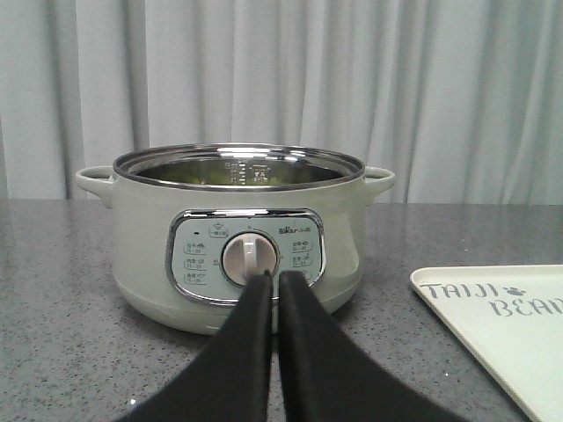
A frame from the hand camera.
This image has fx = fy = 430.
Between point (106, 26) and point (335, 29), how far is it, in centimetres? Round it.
38 cm
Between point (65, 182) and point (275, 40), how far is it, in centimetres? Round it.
45 cm
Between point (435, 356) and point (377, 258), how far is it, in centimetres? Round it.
20 cm
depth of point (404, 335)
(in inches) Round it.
15 in
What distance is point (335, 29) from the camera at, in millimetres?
731 mm
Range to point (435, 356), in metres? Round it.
0.34 m
